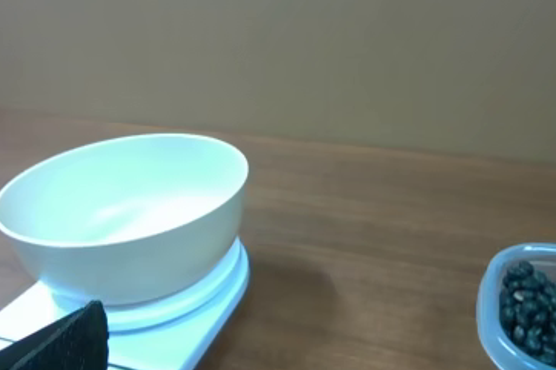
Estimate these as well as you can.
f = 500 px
From the fingertips, the distance to the white scale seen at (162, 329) comes to 0.271 m.
Distance from the claw tips to the bowl seen at (117, 215) is estimated at 0.362 m.
